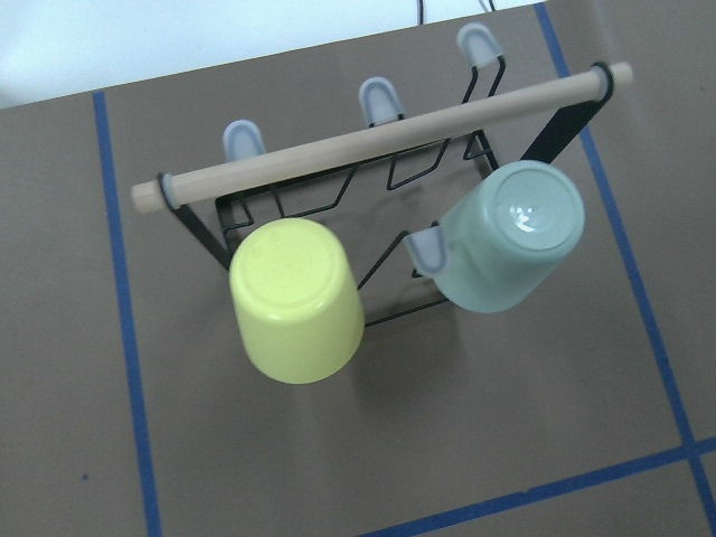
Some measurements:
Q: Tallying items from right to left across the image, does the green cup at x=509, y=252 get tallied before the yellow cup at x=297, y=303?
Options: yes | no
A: yes
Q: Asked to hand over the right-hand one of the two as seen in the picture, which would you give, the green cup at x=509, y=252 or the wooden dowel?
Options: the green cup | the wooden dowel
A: the green cup
